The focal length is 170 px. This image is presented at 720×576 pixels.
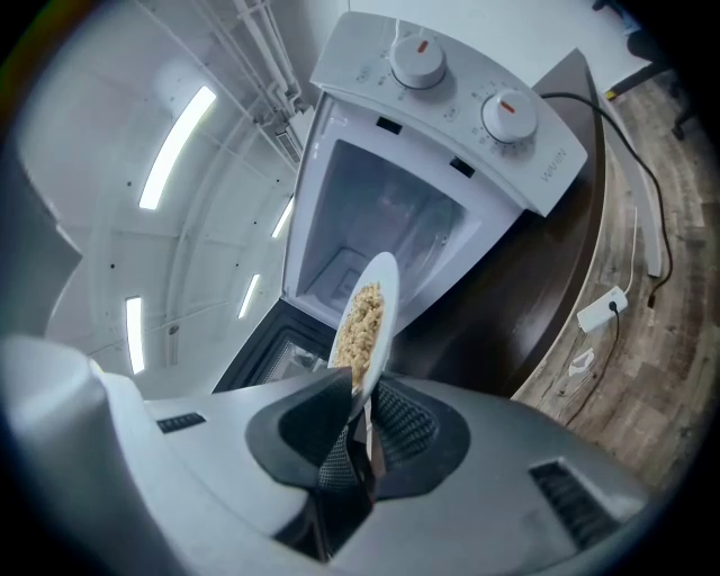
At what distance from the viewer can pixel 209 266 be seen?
2654 mm

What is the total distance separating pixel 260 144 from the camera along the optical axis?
207.5 centimetres

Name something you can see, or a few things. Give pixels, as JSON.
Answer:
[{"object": "plate", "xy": [388, 288]}]

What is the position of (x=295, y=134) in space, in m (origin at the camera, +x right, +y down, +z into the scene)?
(-1.049, -2.404, 2.065)

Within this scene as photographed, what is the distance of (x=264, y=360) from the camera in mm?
259

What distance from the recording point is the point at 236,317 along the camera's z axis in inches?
172.49

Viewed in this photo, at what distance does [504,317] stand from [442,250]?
129 millimetres

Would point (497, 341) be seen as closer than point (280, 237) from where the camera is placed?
Yes

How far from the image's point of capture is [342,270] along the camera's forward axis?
1.520ft

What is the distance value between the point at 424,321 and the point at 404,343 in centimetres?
5.9

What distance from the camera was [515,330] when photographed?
11.1 cm

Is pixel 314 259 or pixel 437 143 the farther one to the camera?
pixel 314 259

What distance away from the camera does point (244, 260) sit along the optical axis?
141.41 inches

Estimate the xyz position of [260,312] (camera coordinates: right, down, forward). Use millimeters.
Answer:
(-3098, 815, 4735)

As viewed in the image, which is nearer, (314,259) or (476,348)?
(476,348)

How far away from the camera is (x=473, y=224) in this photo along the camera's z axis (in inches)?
6.61

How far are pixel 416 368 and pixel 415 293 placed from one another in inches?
4.23

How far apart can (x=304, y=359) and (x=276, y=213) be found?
4.393 m
